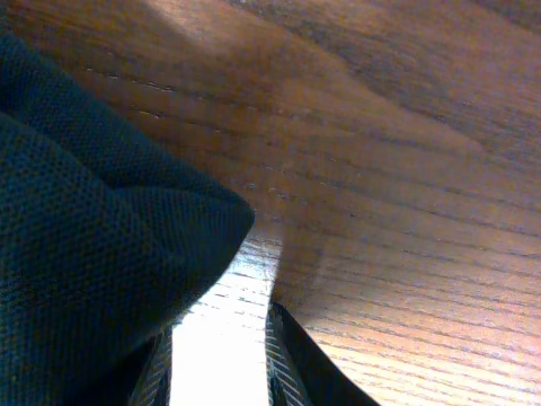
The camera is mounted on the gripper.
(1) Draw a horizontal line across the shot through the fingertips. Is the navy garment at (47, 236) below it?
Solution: no
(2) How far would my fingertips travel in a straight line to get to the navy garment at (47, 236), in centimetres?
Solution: 5.7
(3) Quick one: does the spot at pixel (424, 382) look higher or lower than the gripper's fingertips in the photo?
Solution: lower
